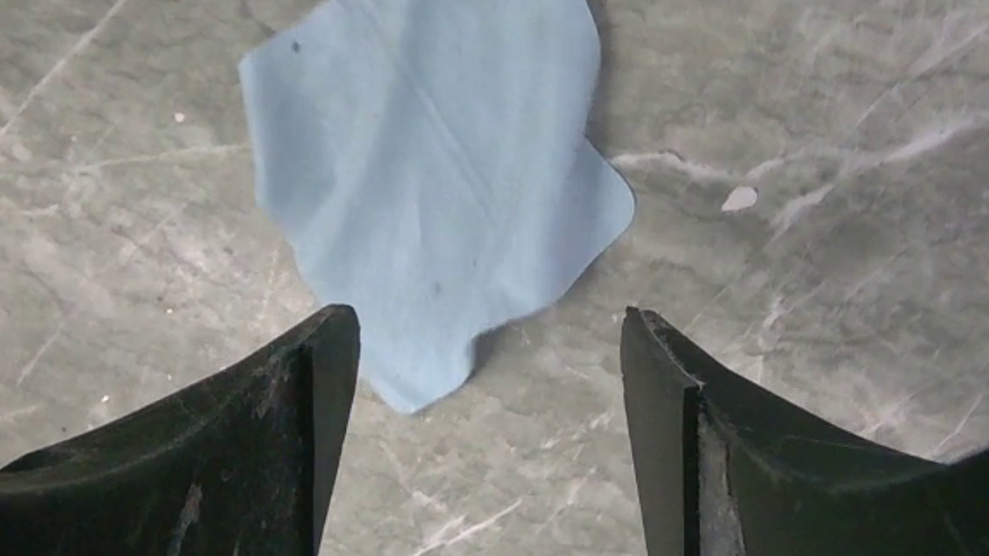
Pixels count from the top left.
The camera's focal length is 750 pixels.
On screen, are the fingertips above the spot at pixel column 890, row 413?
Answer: Yes.
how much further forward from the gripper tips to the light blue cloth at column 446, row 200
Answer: Looks like 0.091m.
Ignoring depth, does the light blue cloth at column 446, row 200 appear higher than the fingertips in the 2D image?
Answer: Yes.
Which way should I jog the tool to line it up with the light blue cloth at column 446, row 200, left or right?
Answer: Left, I think.
